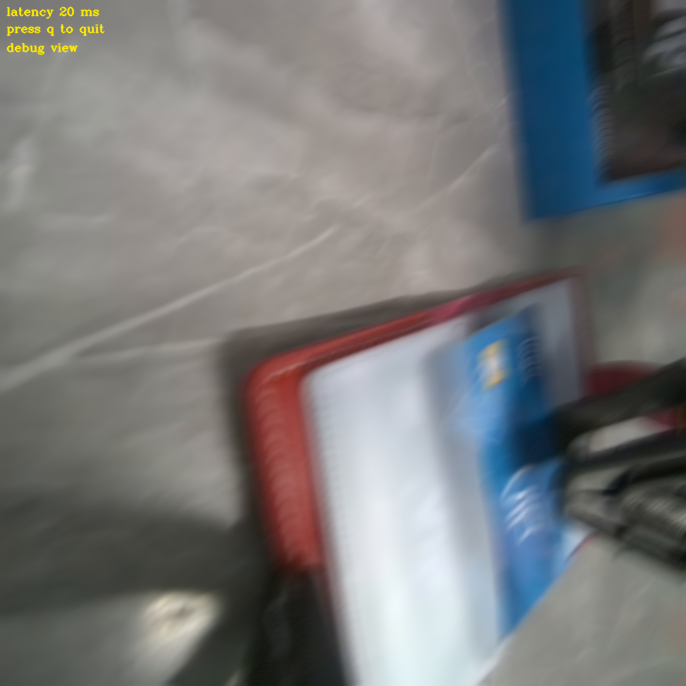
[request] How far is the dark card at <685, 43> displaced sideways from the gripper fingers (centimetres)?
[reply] 12.1 cm right
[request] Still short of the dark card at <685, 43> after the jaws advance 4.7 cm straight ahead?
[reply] Yes
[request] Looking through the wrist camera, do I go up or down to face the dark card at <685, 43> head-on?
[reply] Up
